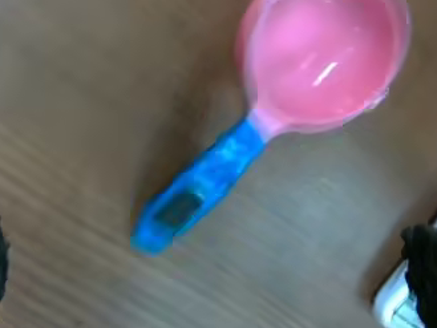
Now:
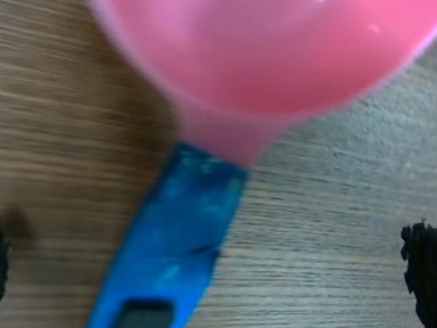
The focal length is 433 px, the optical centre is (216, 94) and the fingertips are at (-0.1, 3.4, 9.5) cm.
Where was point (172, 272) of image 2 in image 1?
[208, 185]
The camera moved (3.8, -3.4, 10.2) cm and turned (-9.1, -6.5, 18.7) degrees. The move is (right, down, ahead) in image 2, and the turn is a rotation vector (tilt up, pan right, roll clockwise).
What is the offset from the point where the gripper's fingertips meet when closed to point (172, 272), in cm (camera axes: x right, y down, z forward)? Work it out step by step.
Same point in image 1: (208, 185)
Lens distortion: small
With the camera's turn undone = (208, 185) rotated by (9.1, 6.5, -18.7) degrees = (274, 106)
Parallax in y = 106 − 272 = -166 px
Pixels from centre = 106 − 94 = 12 px
Depth = (focal length × move down − pixels from centre × move ahead) ÷ parallax = (433 × (-3.4) − 12 × 10.2) ÷ (-166) = (-1472.2 − 122.4) ÷ (-166) = -1594.6 ÷ (-166) = 9.6 cm
Right of the camera = (x − centre x) × depth ÷ focal length = (172 − 216) × 9.6 ÷ 433 = -1.0 cm
Down from the camera = (y − centre y) × depth ÷ focal length = (272 − 94) × 9.6 ÷ 433 = 3.9 cm
From the fingertips = (right, down, depth) − fingertips = (-1.0, 3.9, 9.6) − (-0.1, 3.4, 9.5) = (-0.9, 0.5, 0.1) cm
Between the fingers? yes
